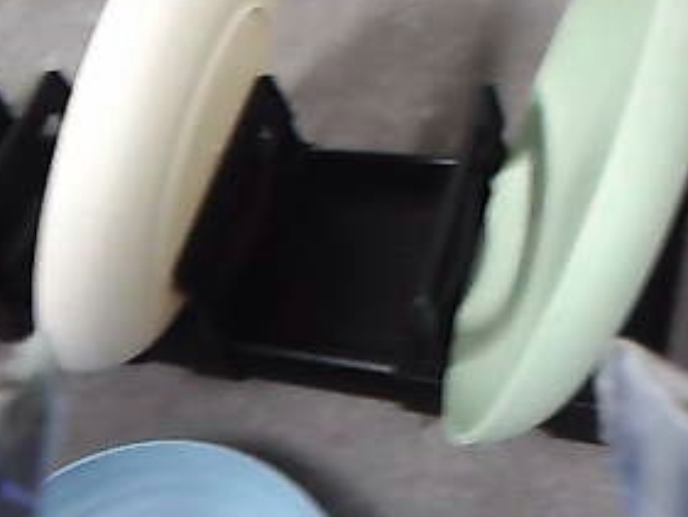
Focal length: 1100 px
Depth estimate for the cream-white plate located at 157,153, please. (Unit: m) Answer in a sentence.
The camera is 0.354 meters from the cream-white plate located at 157,153.
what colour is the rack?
black
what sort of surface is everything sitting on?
it's all on a plain greyish surface.
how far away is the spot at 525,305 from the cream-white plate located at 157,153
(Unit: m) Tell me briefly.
Roughly 0.160 meters.
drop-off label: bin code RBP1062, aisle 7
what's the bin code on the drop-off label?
the bin code is RBP1062.
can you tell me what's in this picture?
it's a blurry close-up of a black rack holding two plates upright, with part of another plate at the bottom and what look like gripper fingers at the sides.
